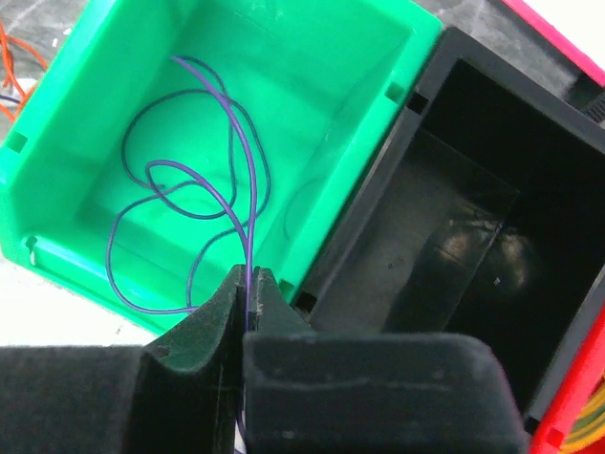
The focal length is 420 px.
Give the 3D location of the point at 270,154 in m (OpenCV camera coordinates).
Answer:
(-0.019, -0.041, 0.234)

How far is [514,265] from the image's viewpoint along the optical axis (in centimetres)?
23.3

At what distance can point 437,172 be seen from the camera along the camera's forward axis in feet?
0.825

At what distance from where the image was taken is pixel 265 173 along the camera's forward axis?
23.3cm

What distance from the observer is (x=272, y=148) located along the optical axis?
0.768 ft

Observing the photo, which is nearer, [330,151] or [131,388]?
[131,388]

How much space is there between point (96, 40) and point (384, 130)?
113 mm

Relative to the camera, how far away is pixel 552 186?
22.6 centimetres

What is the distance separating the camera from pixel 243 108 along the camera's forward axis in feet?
0.753

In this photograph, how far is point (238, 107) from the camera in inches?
9.01

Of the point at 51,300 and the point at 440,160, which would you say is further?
the point at 440,160

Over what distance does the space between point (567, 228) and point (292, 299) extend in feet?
0.476

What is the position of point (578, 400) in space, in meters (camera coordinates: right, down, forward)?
(0.116, 0.073, 0.183)

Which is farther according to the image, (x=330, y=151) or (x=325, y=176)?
(x=330, y=151)

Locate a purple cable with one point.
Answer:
(250, 227)

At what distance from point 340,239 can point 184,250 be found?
0.103 meters

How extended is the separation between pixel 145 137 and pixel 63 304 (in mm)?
104

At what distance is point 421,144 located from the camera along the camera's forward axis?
0.249 meters
